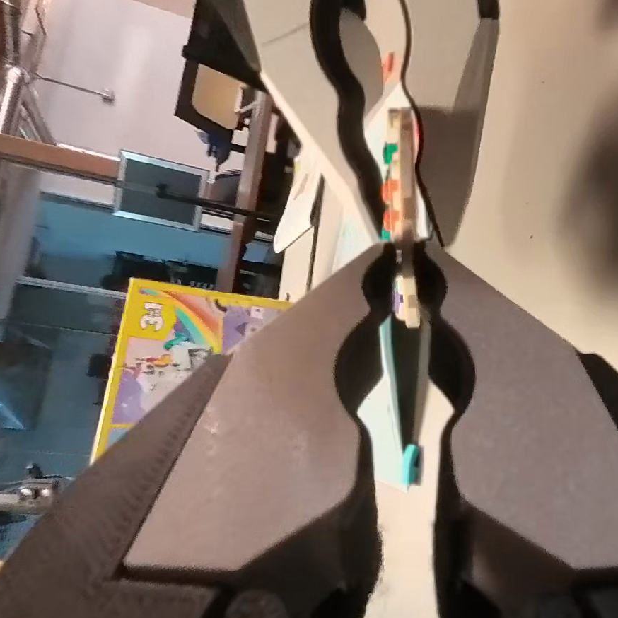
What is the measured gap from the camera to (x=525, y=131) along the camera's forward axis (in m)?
0.20

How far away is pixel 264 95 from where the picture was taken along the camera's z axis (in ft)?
8.51

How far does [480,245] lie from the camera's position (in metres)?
0.22

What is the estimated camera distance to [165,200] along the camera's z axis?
2.28m

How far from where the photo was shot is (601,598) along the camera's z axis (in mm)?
57

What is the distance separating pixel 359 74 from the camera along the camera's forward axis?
19.0cm

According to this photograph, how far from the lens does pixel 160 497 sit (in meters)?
0.08

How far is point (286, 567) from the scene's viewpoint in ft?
0.22
